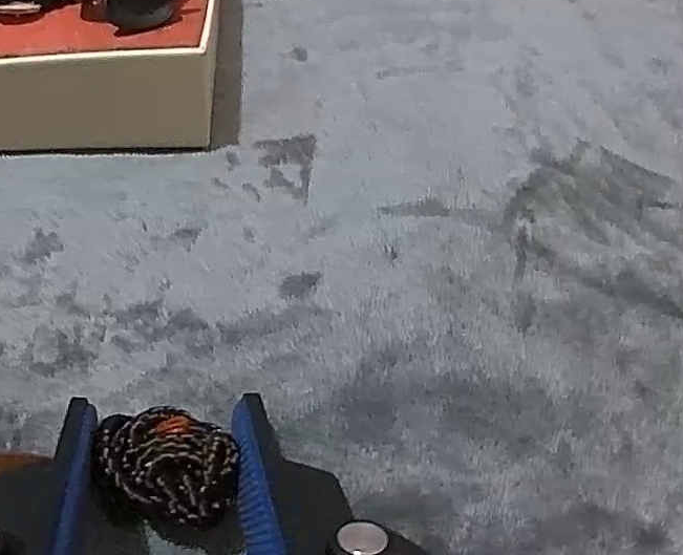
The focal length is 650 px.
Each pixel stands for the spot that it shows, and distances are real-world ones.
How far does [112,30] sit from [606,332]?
21.8 centimetres

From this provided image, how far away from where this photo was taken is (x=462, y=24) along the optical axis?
263mm

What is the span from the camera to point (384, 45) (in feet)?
0.809

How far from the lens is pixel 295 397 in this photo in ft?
0.460

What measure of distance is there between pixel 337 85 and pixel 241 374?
0.401 feet

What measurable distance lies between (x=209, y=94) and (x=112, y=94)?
0.029m

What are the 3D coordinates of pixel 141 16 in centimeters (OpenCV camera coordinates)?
(-7.8, -10.8, 24.3)

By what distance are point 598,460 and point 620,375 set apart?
0.025 metres

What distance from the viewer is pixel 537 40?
0.257 m

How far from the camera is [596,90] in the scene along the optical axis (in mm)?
234

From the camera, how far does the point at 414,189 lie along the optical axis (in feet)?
0.613

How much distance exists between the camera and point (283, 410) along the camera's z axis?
0.138 meters

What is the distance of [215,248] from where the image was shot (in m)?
0.167

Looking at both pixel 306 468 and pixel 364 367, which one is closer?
pixel 306 468

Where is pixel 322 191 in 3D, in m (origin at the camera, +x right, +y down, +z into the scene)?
(-0.005, -0.024, 0.184)

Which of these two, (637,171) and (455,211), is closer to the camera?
(455,211)

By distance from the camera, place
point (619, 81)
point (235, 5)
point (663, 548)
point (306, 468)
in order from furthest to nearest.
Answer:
1. point (235, 5)
2. point (619, 81)
3. point (663, 548)
4. point (306, 468)

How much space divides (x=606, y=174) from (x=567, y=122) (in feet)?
0.087

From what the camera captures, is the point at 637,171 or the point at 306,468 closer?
the point at 306,468

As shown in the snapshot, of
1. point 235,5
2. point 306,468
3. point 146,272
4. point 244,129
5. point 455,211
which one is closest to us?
point 306,468

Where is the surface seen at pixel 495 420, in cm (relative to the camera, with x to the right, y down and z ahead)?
(3.6, 3.2, 14.3)

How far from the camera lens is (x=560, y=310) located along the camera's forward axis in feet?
0.541

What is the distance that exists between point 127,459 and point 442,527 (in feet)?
0.214
